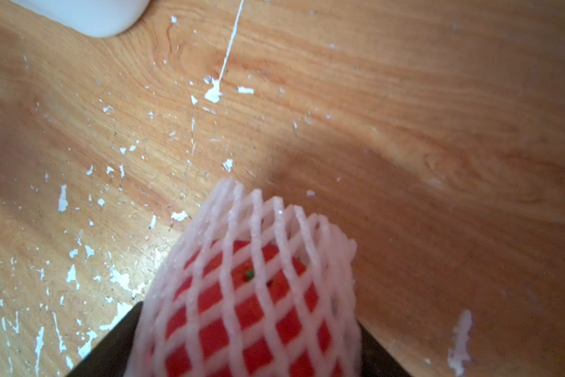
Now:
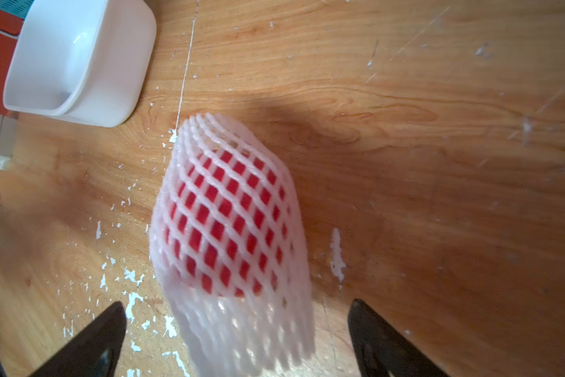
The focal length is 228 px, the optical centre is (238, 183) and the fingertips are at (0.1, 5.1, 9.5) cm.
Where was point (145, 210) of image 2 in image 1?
[151, 194]
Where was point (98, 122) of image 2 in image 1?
[65, 20]
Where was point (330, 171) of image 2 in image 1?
[480, 233]
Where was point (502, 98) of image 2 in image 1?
out of view
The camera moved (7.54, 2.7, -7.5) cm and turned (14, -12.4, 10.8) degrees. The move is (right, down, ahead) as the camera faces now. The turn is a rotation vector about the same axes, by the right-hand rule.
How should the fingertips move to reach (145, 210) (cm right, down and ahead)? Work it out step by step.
Match in image 1: (151, 194)
Lens distortion: small
Corrected for the turn = (151, 194) rotated by (-14, 12.4, -10.8) degrees = (210, 261)
Shift in x = 210 - 145 = 65 px
Pixels from centre = 210 - 238 = -28 px
Depth = (focal length · move right - pixels from centre · move ahead) / shift = (228 · 7.54 - (-28) · (-7.5)) / 65 = (1719.12 - 210) / 65 = 1509.12 / 65 = 23.2 cm
Right of the camera ≈ -9.5 cm
Down from the camera ≈ 2.6 cm
Offset = (right, down, depth) - fingertips = (-9.5, 2.6, 23.2) - (0.1, 5.1, 9.5) = (-9.6, -2.5, 13.7) cm
Between the fingers? no
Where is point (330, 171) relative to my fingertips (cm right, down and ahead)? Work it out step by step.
Match in image 1: (480, 233)
Lens distortion: small
Corrected for the turn = (480, 233) rotated by (-14, 12.4, -10.8) degrees = (663, 250)
Shift in x = 663 - 330 = 333 px
Pixels from centre = 663 - 238 = 425 px
Depth = (focal length · move right - pixels from centre · move ahead) / shift = (228 · 7.54 - 425 · (-7.5)) / 333 = (1719.12 - (-3187.5)) / 333 = 4906.62 / 333 = 14.7 cm
Right of the camera = (x - centre x) · depth / focal length = (330 - 238) · 14.7 / 228 = 5.9 cm
Down from the camera = (y - centre y) · depth / focal length = (171 - 183) · 14.7 / 228 = -0.8 cm
Offset = (right, down, depth) - fingertips = (5.9, -0.8, 14.7) - (0.1, 5.1, 9.5) = (5.8, -5.9, 5.2) cm
Between the fingers? no
